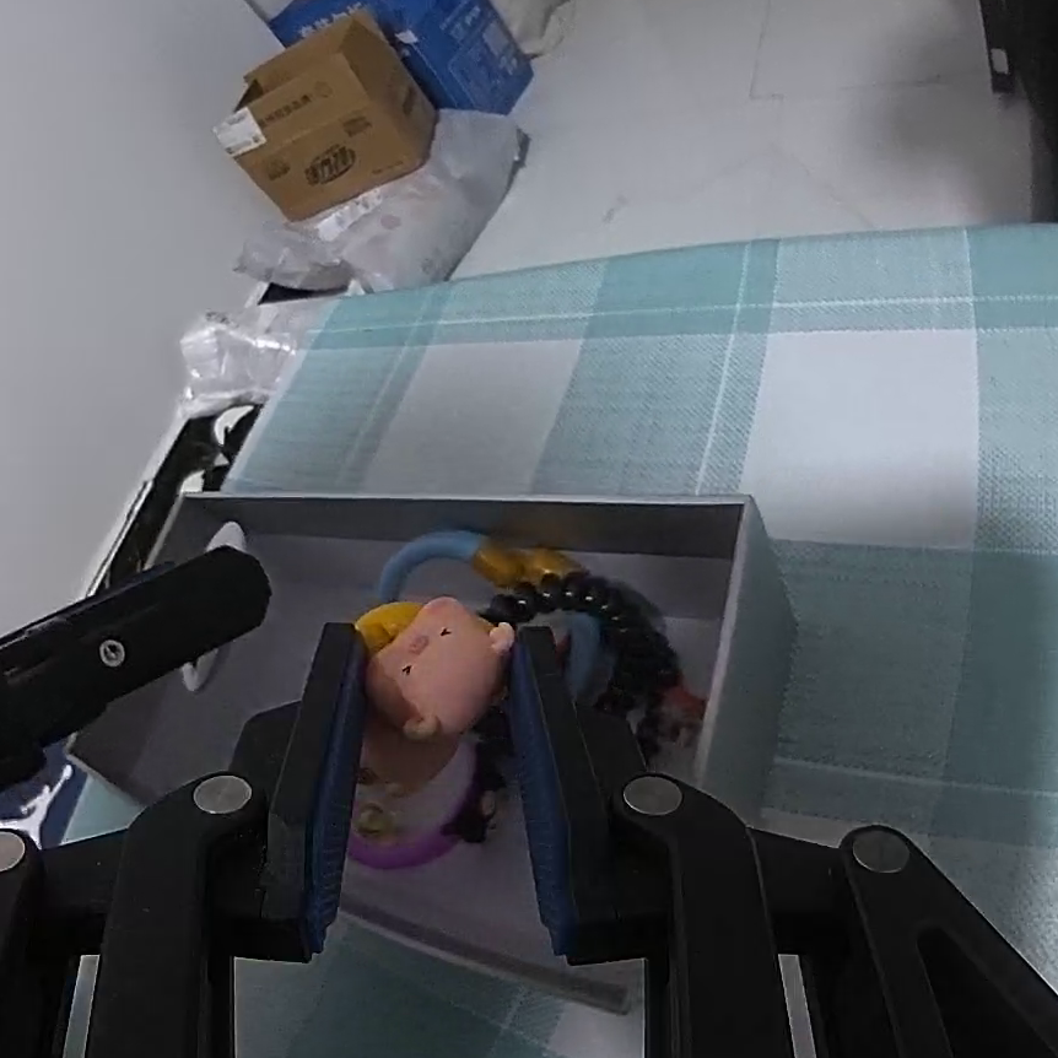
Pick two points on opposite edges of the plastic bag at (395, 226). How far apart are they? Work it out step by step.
Physical size ≈ 42.6 cm
Edge pixels: (302, 287), (526, 141)
Apparent size = √((526 − 302)² + (287 − 141)²) = 267 px
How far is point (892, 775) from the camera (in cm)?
13.9
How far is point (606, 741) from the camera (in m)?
0.088
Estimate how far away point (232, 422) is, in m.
1.079
